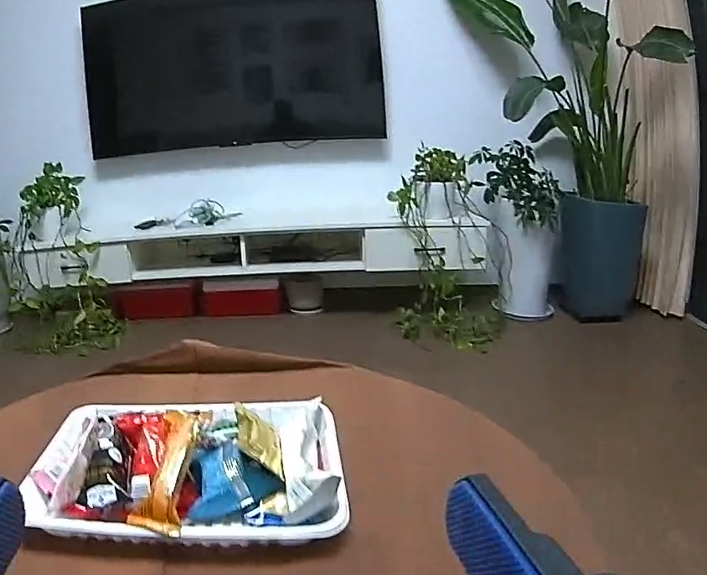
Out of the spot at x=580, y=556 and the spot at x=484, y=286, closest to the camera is the spot at x=580, y=556.
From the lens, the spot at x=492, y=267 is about 2.22 m away.
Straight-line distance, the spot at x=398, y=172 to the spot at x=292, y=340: 0.90 m.
